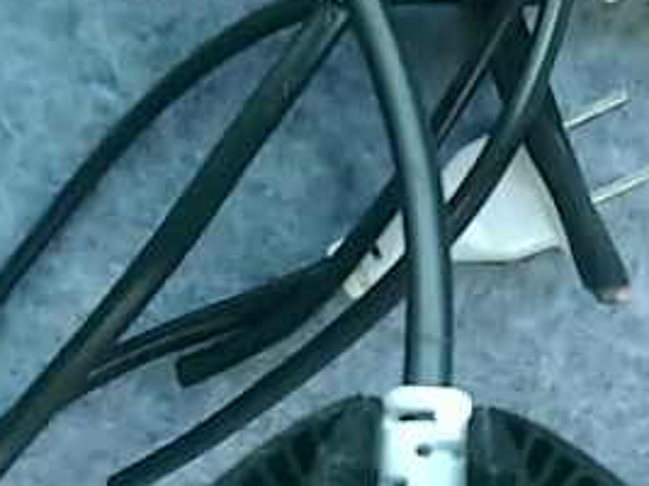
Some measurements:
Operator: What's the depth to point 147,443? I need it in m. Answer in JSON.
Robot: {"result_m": 0.182}
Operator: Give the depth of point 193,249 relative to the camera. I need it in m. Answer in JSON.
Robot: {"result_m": 0.180}
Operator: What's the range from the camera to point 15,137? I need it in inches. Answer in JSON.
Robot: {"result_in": 7.2}
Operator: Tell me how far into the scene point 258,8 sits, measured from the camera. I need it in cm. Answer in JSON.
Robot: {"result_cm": 17.8}
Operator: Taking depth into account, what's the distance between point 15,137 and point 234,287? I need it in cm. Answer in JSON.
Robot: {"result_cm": 4.1}
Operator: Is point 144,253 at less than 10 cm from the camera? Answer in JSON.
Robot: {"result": false}
